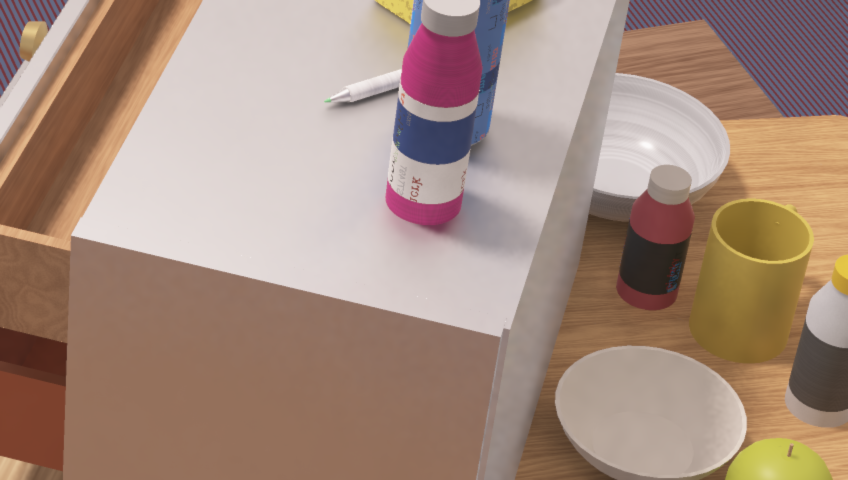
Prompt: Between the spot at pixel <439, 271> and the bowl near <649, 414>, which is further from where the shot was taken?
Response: the bowl near <649, 414>

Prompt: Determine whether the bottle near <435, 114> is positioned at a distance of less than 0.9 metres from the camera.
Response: no

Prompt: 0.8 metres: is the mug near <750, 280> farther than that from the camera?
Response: yes

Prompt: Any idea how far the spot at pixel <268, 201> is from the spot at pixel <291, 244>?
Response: 0.04 metres

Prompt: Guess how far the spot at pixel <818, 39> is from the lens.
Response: 3.91 metres

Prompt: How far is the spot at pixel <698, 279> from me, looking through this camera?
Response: 1.88 metres

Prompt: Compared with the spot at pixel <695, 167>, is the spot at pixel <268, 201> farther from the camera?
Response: no

